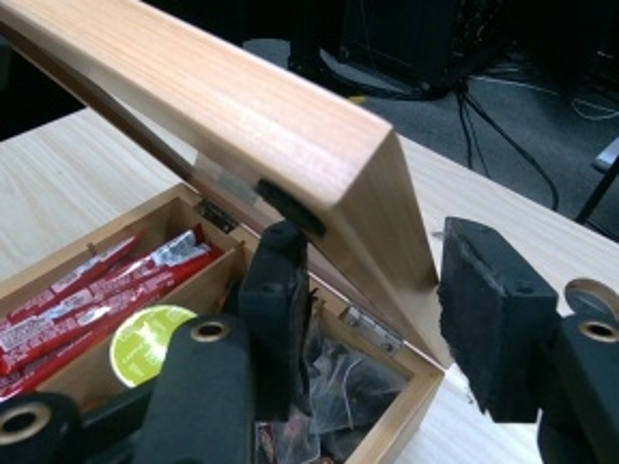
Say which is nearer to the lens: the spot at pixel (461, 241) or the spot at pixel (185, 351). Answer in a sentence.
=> That would be the spot at pixel (185, 351).
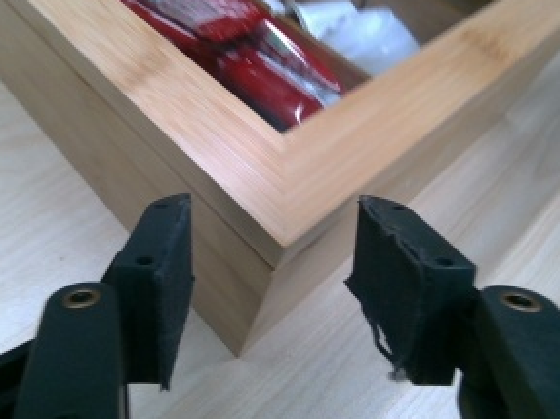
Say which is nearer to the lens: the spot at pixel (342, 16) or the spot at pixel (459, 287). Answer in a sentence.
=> That would be the spot at pixel (459, 287).
